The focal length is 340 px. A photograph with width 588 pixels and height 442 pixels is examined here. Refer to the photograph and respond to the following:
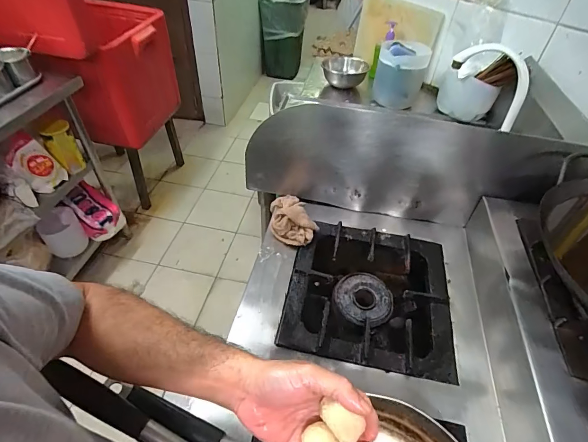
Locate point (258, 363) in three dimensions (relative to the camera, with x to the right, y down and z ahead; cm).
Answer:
(-3.3, 13.2, 31.4)

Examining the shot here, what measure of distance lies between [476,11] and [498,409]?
43.14 inches

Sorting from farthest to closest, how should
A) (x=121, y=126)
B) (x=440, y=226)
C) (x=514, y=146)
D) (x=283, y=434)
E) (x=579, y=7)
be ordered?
(x=121, y=126), (x=579, y=7), (x=440, y=226), (x=514, y=146), (x=283, y=434)

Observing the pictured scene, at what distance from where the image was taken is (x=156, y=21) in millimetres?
1581

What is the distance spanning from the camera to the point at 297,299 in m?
0.652

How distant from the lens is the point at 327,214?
83.9cm

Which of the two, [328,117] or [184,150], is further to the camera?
[184,150]

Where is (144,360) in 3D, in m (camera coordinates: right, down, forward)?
(-0.145, 0.135, 0.329)

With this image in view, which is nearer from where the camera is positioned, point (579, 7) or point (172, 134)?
point (579, 7)

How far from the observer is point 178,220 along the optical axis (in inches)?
79.04

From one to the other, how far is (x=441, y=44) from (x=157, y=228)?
166.2 cm

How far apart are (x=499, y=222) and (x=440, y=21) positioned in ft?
2.795

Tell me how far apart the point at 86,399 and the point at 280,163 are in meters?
0.564

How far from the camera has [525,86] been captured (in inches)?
32.76

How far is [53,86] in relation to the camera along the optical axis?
1.246 m

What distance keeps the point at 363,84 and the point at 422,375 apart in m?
1.011

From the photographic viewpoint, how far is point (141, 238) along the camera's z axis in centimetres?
193.2

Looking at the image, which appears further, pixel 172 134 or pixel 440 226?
pixel 172 134

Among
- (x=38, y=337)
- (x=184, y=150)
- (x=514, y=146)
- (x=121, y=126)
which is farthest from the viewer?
(x=184, y=150)

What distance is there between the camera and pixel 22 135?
1211mm

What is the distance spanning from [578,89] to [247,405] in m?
1.167

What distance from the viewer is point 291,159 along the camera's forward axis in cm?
77.8

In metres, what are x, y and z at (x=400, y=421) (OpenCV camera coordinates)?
(0.146, 0.274, 0.467)
